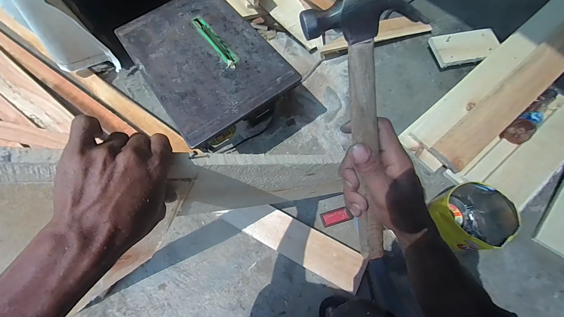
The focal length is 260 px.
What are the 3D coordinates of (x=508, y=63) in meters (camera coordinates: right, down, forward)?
(0.698, -0.292, 0.791)

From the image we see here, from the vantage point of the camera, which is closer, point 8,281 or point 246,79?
point 8,281

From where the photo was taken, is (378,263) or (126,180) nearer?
(126,180)

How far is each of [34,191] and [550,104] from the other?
1.10 m

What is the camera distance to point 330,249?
68.2 cm

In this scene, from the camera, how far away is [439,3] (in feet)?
3.56

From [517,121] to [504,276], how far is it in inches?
15.69

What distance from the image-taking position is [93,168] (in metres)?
0.23

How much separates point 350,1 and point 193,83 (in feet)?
1.82

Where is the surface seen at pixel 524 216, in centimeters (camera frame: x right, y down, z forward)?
(64.0, 15.2, 67.8)

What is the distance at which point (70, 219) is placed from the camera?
0.21 m

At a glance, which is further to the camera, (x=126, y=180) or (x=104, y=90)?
(x=104, y=90)

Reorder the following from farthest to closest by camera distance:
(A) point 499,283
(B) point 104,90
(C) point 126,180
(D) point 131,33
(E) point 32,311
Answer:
(B) point 104,90 → (D) point 131,33 → (A) point 499,283 → (C) point 126,180 → (E) point 32,311

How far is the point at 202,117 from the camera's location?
628mm

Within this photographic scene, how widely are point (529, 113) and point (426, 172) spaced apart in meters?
0.29

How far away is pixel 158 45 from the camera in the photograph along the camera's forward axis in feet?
2.40

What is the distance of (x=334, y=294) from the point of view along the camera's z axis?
654mm

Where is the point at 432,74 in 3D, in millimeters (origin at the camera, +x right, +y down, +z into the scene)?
(523, -291, 895)

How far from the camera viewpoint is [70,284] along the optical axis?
0.19m

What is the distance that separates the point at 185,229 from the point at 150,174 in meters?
0.57

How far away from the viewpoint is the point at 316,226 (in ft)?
2.41

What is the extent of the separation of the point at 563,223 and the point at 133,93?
1369mm

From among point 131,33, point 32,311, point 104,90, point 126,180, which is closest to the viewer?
point 32,311
